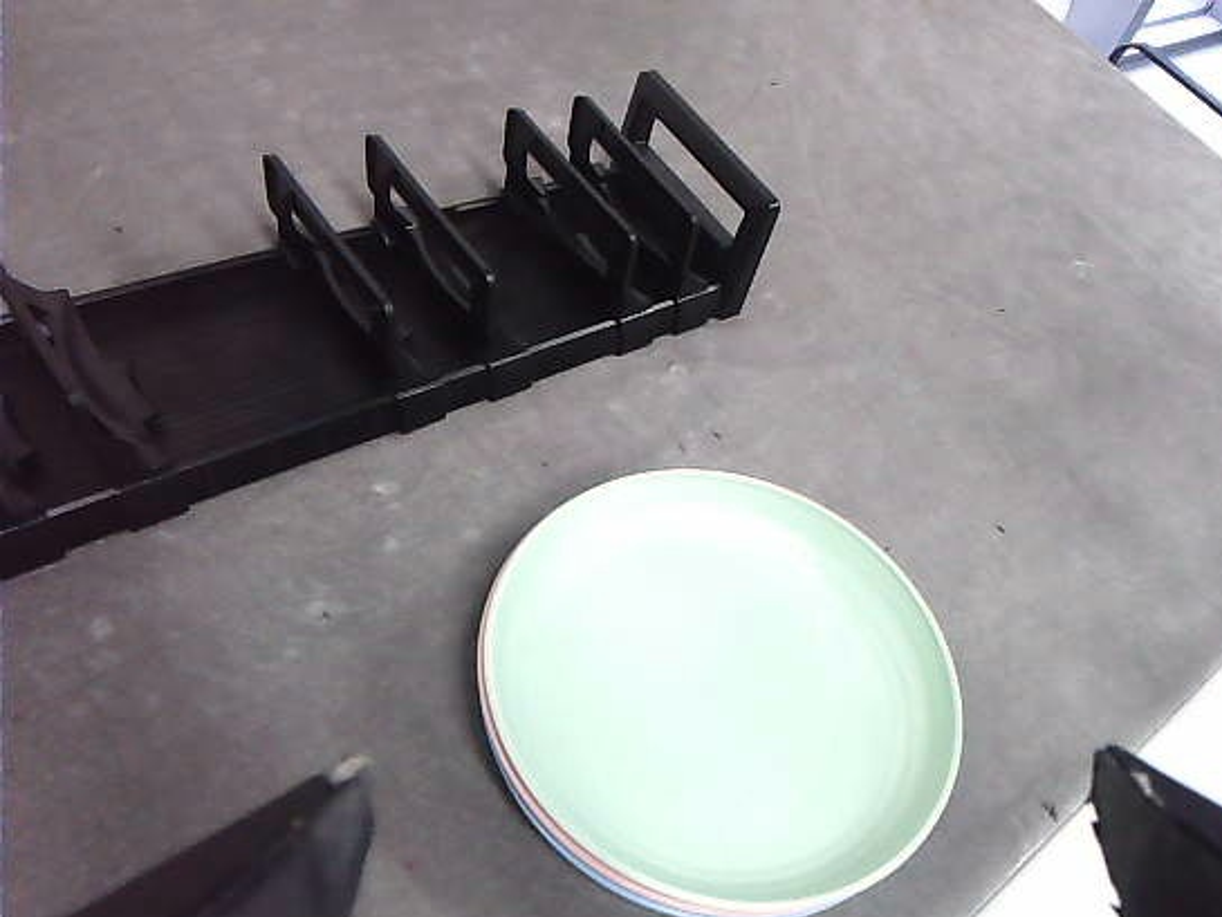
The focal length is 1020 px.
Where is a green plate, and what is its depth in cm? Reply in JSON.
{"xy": [720, 678], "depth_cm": 44.9}
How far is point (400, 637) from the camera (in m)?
0.427
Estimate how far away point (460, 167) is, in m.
0.604
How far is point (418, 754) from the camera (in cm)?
40.1
